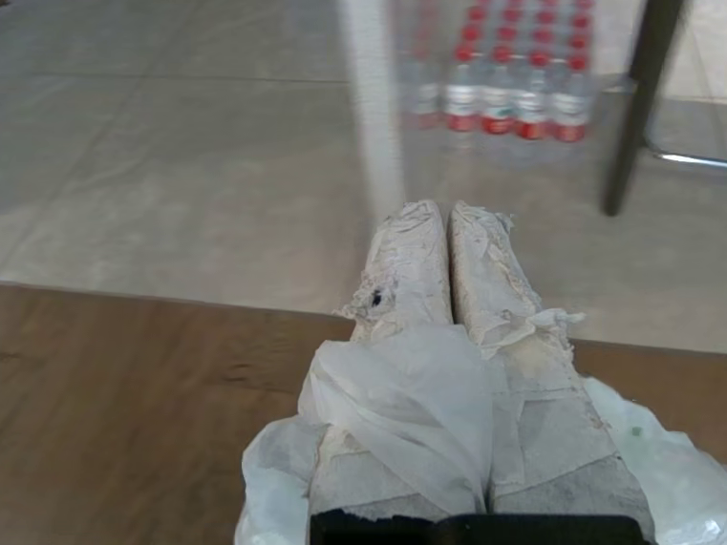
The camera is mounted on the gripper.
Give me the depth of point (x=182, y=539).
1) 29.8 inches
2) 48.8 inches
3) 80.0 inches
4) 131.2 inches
1
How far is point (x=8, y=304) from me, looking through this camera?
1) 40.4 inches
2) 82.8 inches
1
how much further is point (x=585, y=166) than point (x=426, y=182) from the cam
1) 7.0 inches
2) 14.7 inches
1
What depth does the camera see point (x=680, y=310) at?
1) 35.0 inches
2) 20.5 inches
1
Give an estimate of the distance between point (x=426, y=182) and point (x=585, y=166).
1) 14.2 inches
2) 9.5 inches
1
